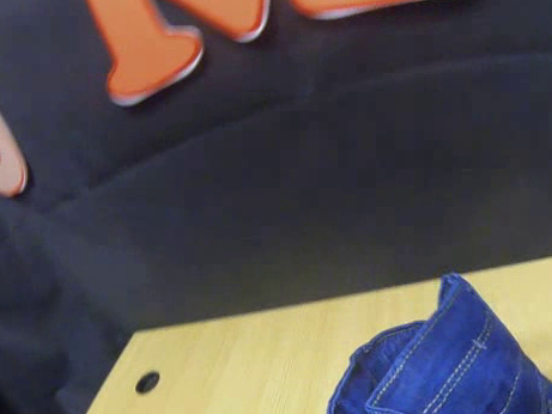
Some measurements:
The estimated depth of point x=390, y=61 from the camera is 29.7 cm.
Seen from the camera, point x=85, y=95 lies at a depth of 37.4 cm.
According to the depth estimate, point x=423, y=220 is 39.9 cm from the camera.
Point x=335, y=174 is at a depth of 38.4 cm.
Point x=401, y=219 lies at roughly 40.4 cm from the camera.
